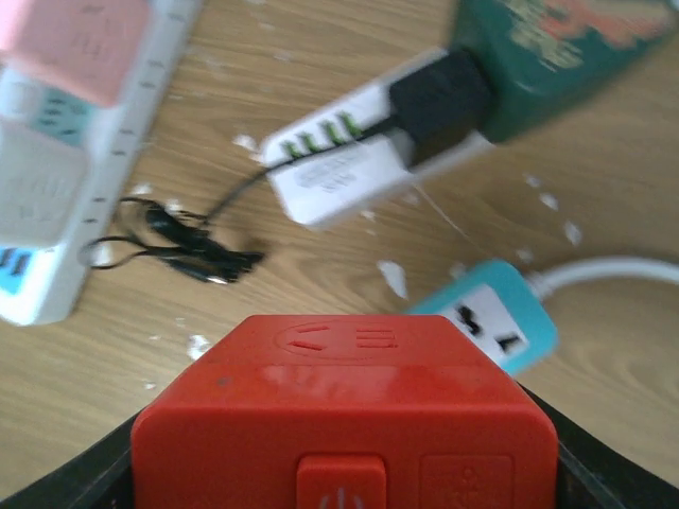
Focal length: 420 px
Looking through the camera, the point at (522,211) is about 22.1 cm away.
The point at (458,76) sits 15.1 cm from the camera.
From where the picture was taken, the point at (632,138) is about 21.6 cm away.
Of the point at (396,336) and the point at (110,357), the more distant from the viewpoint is the point at (110,357).
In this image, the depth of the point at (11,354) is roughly 25.6 cm.
